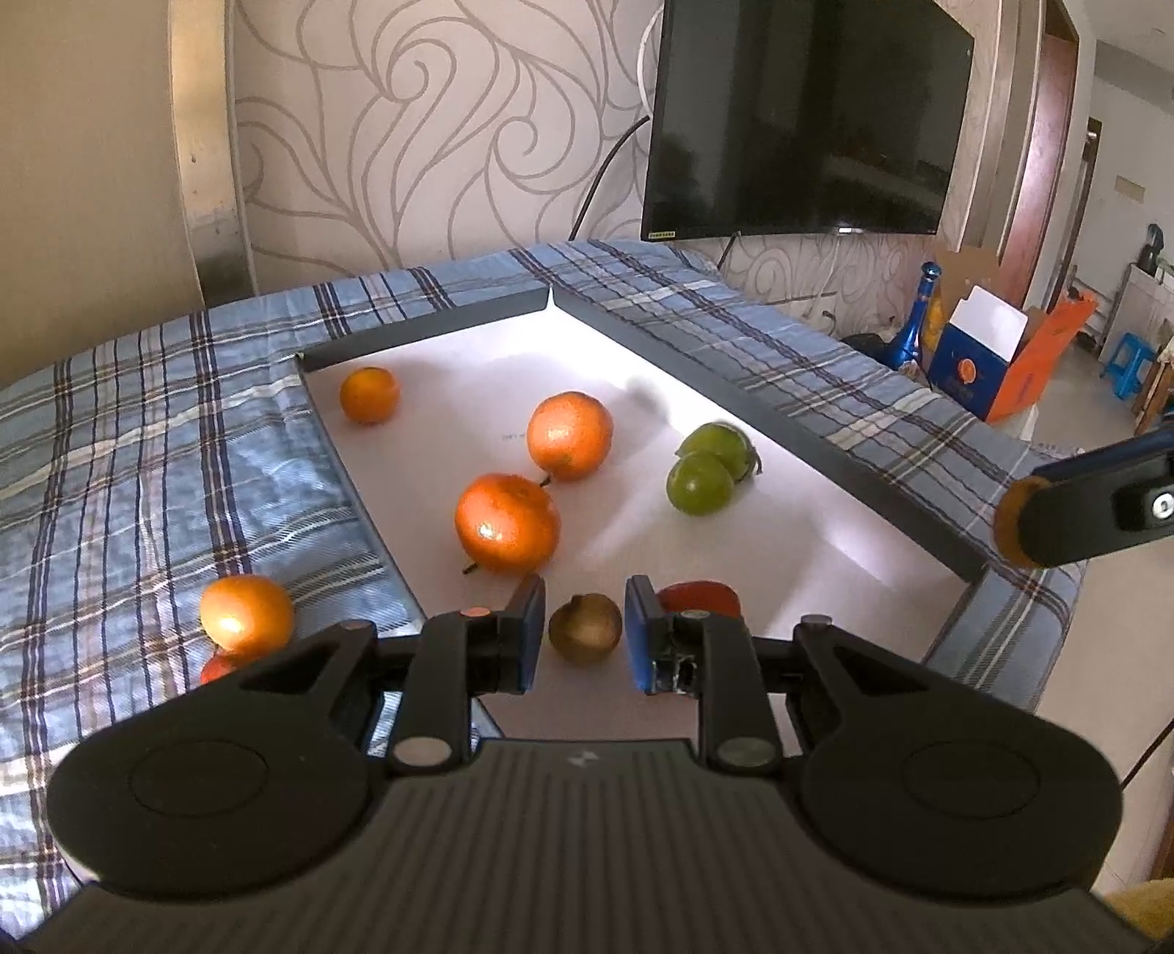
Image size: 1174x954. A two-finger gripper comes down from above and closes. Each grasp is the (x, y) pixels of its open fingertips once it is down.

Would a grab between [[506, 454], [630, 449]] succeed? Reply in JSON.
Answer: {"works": true}

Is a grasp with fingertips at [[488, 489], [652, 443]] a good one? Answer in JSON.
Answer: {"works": true}

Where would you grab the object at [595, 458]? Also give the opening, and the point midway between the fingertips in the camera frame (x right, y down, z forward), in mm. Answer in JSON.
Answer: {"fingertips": [[495, 458], [643, 467]], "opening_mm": 69, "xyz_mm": [-7, 0, 254]}

